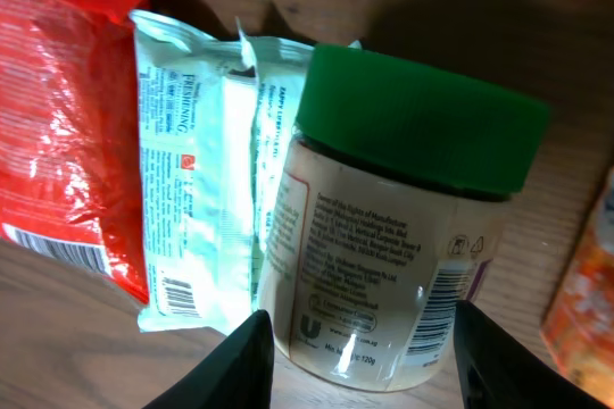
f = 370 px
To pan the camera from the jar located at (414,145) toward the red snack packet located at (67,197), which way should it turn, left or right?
Left
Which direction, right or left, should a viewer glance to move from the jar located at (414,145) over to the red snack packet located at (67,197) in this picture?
Left
